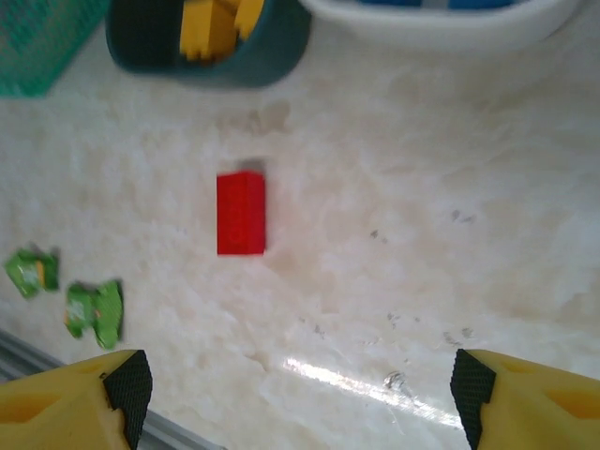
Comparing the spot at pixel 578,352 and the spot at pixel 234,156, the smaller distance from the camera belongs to the spot at pixel 578,352.
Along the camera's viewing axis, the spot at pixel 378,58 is 25.3 cm out.
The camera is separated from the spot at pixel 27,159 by 47.6 cm.
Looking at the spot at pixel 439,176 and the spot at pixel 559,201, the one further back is the spot at pixel 439,176.
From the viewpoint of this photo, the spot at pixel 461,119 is 22.6 cm away.
